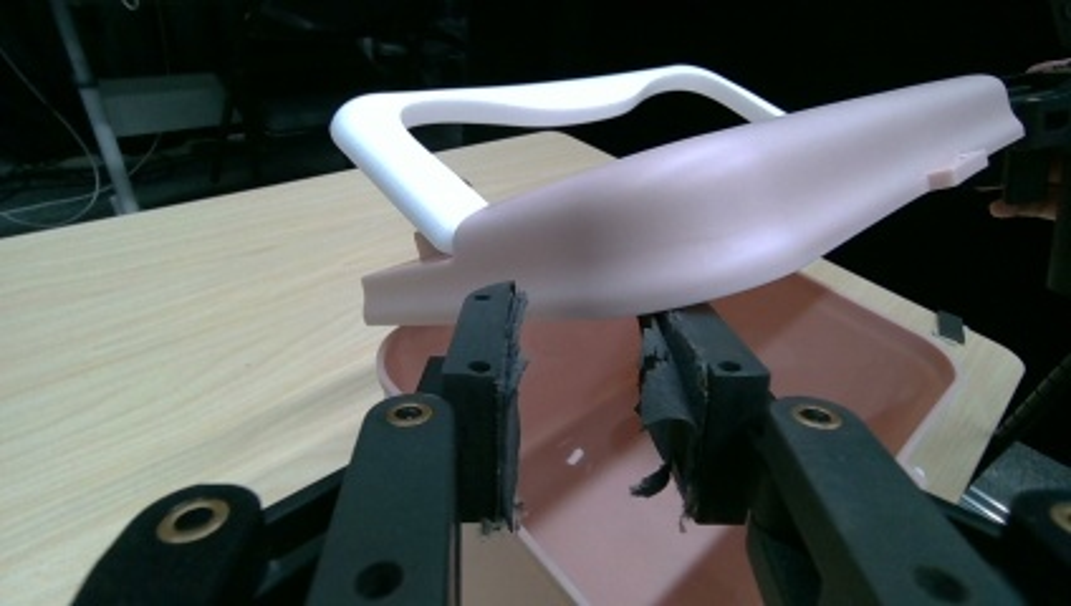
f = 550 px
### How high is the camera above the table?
~26.6 centimeters.

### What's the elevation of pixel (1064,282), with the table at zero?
~14.4 centimeters.

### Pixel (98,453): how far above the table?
~0.0 centimeters.

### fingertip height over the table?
~19.5 centimeters.

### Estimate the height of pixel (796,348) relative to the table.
~8.8 centimeters.

